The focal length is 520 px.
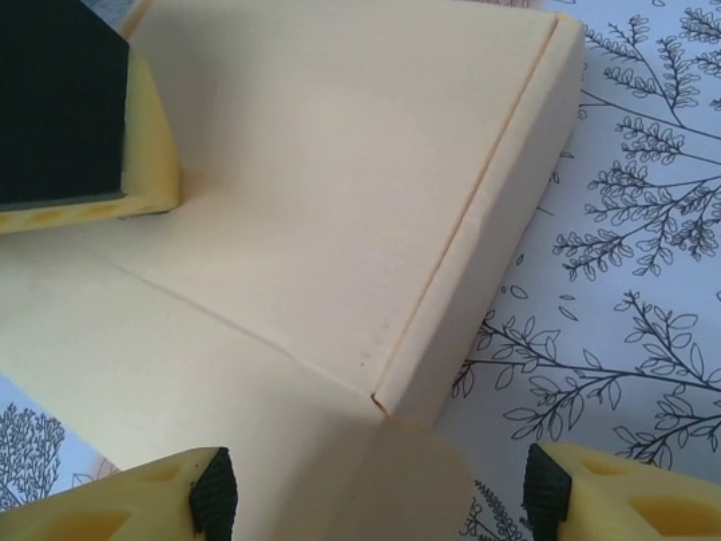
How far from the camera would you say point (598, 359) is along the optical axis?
13.1 centimetres

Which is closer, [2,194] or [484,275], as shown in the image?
[2,194]

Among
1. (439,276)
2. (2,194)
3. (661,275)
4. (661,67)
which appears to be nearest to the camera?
(2,194)

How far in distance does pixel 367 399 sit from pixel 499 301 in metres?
0.06

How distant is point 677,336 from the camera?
0.13 metres

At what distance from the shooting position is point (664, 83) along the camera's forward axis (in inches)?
5.93

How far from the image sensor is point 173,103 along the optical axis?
157mm

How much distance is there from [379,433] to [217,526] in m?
0.04

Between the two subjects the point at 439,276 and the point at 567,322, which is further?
the point at 567,322

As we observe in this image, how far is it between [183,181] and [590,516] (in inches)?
4.86

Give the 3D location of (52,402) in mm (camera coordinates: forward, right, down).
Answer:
(133, -78, 33)

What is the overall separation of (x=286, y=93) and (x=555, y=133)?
73 millimetres

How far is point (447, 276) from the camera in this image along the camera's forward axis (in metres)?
0.11

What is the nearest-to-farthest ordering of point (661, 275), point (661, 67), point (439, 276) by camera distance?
point (439, 276), point (661, 275), point (661, 67)

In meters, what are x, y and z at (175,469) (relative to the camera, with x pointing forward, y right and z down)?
(0.081, -0.028, 0.031)

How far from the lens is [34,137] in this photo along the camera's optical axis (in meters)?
0.10

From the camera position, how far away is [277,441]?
111mm

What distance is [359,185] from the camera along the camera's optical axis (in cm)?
12.4

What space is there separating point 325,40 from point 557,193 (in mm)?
79

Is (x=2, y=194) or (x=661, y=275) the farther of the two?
(x=661, y=275)

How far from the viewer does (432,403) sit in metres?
0.13

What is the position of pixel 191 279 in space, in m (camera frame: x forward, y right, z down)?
(0.130, -0.042, 0.002)

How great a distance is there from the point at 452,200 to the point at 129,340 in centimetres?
8.5
